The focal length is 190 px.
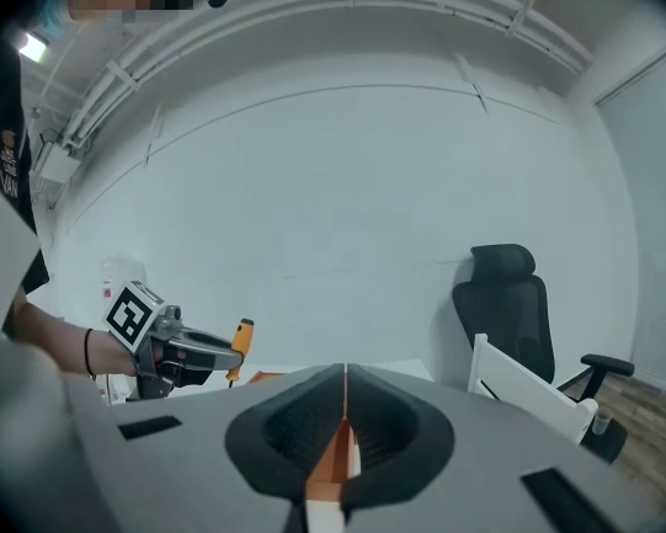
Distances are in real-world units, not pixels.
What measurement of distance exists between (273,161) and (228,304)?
77.6 cm

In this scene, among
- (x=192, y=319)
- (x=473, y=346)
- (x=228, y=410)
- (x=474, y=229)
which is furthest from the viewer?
(x=192, y=319)

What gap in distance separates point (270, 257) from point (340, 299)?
1.268 feet

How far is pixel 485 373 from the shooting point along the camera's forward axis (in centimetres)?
34.5

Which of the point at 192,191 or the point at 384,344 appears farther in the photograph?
the point at 192,191

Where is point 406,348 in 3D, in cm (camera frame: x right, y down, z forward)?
(34.0, 38.7, 78.0)

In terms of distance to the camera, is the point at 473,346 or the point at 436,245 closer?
the point at 473,346

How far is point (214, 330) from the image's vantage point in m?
0.92

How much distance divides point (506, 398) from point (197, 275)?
4.425ft

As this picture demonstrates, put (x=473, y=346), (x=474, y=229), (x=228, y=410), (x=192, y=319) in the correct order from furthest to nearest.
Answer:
(x=192, y=319)
(x=474, y=229)
(x=473, y=346)
(x=228, y=410)

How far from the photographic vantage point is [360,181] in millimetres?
828

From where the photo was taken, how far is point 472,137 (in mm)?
754

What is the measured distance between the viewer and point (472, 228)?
2.460 feet

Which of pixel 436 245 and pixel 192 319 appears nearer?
pixel 436 245

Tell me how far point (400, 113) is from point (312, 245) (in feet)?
2.86

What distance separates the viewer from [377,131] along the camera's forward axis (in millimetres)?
826

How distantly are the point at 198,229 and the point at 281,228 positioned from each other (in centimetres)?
52.5

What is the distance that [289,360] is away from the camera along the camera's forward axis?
0.85 m

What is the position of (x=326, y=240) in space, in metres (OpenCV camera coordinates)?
(-0.029, -0.117, 0.840)

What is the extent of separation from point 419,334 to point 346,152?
37.36 inches

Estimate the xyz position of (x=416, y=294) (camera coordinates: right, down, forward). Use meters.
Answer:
(0.376, 0.128, 0.781)

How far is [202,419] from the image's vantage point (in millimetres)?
47

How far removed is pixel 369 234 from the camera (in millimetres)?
815
